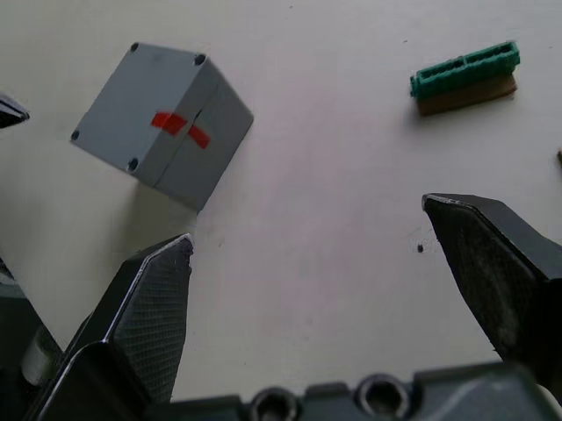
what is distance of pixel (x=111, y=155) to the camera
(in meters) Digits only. 0.175
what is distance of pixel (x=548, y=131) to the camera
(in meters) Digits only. 0.157
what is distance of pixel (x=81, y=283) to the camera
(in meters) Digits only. 0.217
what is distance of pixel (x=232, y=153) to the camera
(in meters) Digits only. 0.218
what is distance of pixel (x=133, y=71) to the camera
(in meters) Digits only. 0.193
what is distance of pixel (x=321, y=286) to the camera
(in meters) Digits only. 0.166
